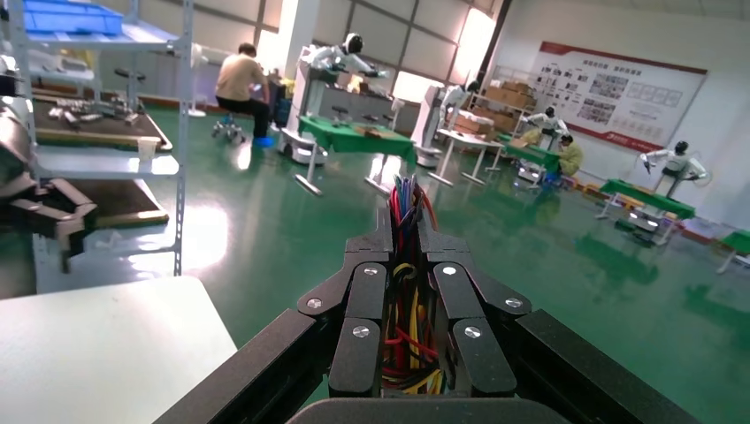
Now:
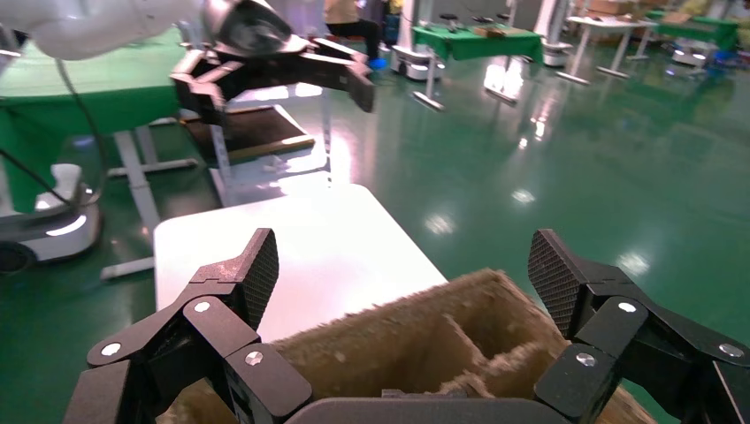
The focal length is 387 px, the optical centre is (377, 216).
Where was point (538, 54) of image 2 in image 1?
[411, 155]
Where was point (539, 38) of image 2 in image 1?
[412, 143]
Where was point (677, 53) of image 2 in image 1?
[520, 170]
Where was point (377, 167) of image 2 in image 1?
[244, 247]
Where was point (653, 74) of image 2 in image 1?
[504, 184]
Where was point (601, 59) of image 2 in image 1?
[466, 166]
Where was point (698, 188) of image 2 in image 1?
[529, 286]
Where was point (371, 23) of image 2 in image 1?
[262, 104]
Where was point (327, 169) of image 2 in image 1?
[177, 250]
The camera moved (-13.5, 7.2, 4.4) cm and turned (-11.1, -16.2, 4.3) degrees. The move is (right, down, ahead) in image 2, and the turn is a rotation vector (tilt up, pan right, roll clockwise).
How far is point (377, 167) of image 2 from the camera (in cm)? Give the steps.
Same point in image 1: (244, 247)
Lens distortion: small
With the camera's turn undone = (244, 247) rotated by (11.1, 16.2, -4.3) degrees = (358, 177)
Parallax in x = 358 - 377 = -19 px
Pixels from centre = 358 - 377 = -19 px
Depth = (focal length * move right - pixels from centre * move ahead) / parallax = (387 * (-13.5) - (-19) * 4.4) / (-19) = (-5224.5 - (-83.6)) / (-19) = -5140.9 / (-19) = 270.6 cm
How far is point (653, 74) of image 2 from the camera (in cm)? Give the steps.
Same point in image 1: (504, 184)
Lens distortion: small
With the camera's turn undone = (504, 184) rotated by (11.1, 16.2, -4.3) degrees = (644, 78)
Parallax in x = 644 - 653 = -9 px, too small to triangulate
Depth ~ 491.0 cm
